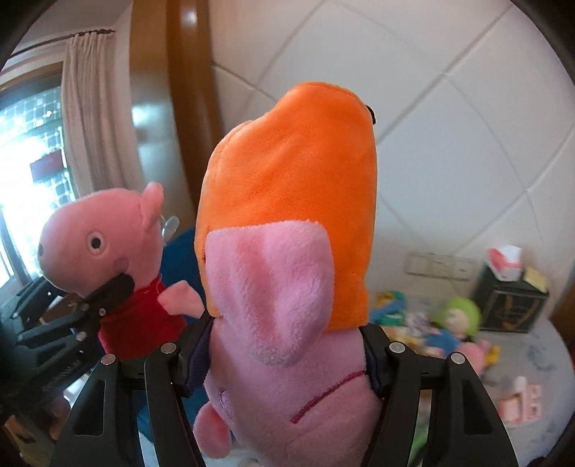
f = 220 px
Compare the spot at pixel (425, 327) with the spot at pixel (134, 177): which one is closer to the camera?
The spot at pixel (425, 327) is the nearer one.
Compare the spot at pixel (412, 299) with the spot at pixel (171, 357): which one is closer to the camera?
The spot at pixel (171, 357) is the nearer one.
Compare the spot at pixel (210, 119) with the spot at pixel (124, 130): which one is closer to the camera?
The spot at pixel (210, 119) is the nearer one.
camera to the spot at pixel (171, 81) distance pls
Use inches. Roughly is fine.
I'd estimate 22 in.
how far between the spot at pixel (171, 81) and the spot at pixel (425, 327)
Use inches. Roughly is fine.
~46 in
